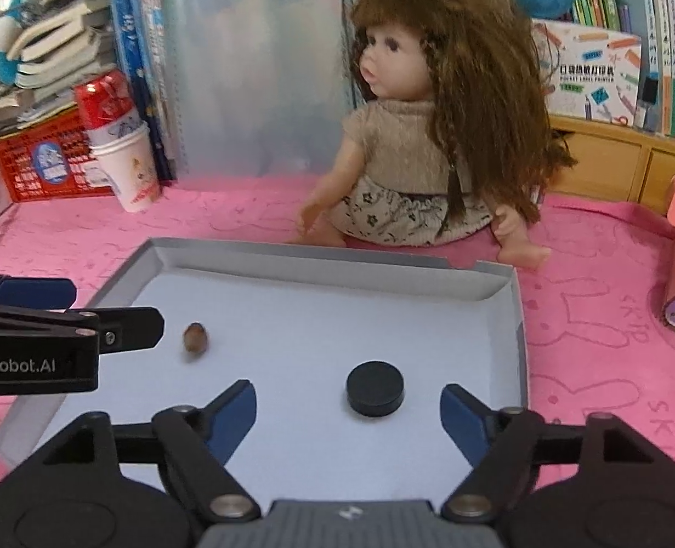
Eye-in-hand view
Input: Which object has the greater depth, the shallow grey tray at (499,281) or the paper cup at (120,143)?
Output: The paper cup
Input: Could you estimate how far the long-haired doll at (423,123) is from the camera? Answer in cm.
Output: 30.1 centimetres
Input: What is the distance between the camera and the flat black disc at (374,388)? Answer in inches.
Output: 8.8 inches
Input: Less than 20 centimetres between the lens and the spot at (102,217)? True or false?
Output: False
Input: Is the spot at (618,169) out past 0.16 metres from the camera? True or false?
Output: True
